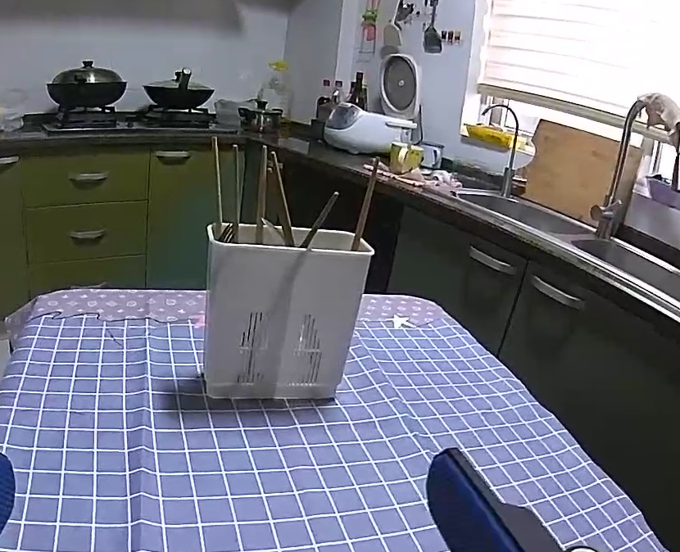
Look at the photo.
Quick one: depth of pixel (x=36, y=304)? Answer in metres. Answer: Around 0.569 metres.
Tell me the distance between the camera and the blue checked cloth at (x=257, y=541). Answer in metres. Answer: Around 0.317 metres.
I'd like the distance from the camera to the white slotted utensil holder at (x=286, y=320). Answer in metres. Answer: Around 0.452 metres.
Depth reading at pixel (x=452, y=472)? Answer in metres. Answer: Around 0.107 metres.
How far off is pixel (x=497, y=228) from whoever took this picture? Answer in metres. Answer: Around 1.097 metres.
